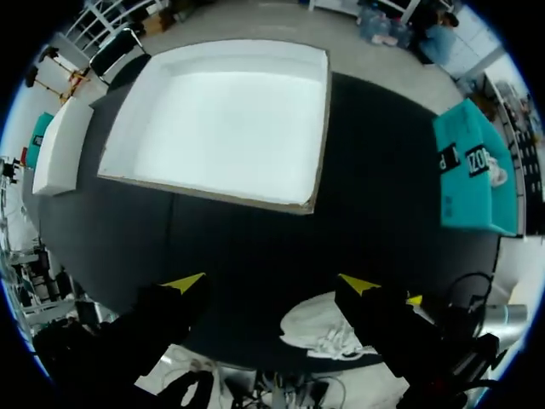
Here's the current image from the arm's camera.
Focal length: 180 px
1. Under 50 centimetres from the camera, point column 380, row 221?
yes
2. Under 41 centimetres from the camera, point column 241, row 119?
yes
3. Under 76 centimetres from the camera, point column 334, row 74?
yes
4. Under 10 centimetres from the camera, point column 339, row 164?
no
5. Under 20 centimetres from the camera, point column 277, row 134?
no
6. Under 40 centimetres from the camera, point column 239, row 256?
yes
